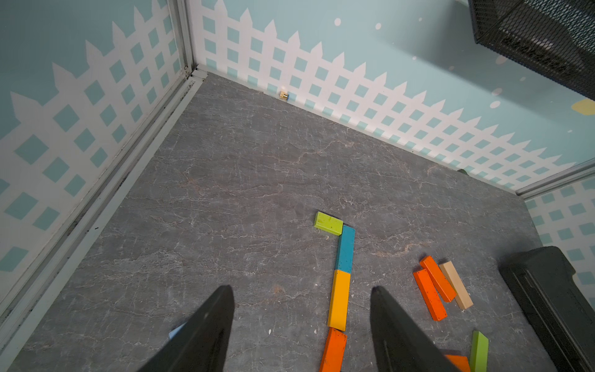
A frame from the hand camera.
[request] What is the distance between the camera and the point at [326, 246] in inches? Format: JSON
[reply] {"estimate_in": 17.0}
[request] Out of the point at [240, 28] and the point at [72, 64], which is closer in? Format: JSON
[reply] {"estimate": "point at [72, 64]"}
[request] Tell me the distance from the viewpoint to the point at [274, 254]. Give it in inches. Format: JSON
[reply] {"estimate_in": 15.5}
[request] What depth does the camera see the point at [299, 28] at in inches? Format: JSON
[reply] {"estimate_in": 19.1}
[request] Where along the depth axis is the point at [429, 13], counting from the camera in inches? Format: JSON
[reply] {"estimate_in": 16.8}
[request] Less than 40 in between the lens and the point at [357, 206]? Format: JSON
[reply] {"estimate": true}
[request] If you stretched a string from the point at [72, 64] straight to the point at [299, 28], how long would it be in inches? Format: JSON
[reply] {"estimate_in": 16.4}
